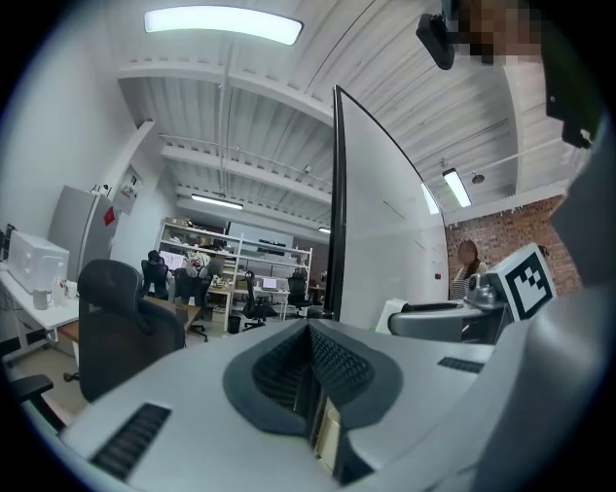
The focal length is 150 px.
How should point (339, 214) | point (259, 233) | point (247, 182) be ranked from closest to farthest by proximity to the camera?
point (339, 214) < point (247, 182) < point (259, 233)

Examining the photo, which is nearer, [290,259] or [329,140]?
[329,140]

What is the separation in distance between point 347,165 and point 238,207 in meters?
3.49

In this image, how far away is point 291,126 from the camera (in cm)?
162.4

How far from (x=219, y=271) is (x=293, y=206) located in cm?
254.2

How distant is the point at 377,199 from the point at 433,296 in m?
0.53

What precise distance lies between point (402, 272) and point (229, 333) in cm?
294.1

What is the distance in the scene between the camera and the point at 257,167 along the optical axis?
8.108 ft

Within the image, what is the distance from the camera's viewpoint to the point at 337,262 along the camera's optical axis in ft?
0.63

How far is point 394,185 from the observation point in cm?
35.9

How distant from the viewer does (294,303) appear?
12.157ft

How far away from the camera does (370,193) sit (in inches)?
10.63

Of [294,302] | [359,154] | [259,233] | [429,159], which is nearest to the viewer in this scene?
[359,154]

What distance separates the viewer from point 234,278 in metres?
3.33

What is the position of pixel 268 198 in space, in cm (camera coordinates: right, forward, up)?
(-105.5, 370.9, 125.1)

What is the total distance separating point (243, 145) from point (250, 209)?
7.356 feet

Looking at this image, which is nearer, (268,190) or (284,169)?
(284,169)

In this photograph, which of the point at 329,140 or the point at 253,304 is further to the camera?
the point at 253,304

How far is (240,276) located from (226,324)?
1523mm

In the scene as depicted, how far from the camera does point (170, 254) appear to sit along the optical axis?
252.3 cm

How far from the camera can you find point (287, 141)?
187.8 cm

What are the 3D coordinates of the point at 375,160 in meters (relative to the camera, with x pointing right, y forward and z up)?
(0.166, 0.314, 0.210)

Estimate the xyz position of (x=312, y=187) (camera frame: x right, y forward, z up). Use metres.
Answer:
(0.105, 3.012, 1.263)
